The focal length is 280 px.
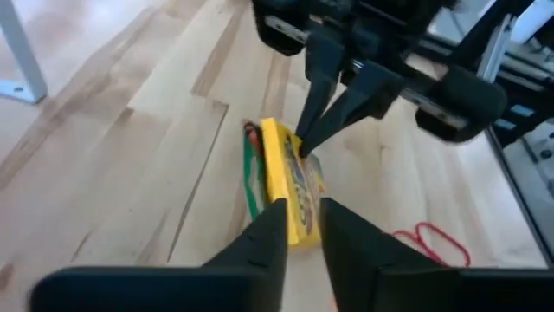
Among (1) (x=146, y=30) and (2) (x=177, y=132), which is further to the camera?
(1) (x=146, y=30)

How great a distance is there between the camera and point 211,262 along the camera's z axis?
2.38 inches

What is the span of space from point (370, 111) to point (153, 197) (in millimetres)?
178

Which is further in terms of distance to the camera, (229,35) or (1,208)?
(229,35)

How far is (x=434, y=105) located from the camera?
0.626 feet

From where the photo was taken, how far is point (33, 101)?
233 mm

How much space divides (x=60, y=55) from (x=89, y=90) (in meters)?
0.06

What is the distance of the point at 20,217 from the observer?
18.1cm

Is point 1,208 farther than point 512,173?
No

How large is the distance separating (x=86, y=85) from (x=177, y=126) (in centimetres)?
9.4

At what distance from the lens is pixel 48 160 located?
0.21 metres

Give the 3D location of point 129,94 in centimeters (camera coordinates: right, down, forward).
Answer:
(-14.4, -6.1, 26.8)

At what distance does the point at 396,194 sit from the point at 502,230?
12.9cm

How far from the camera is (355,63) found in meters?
0.20

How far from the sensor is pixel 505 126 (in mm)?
594

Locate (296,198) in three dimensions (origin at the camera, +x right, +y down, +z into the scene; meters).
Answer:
(0.009, 0.022, 0.156)

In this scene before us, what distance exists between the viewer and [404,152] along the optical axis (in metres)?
0.34

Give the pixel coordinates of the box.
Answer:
(290, 195)
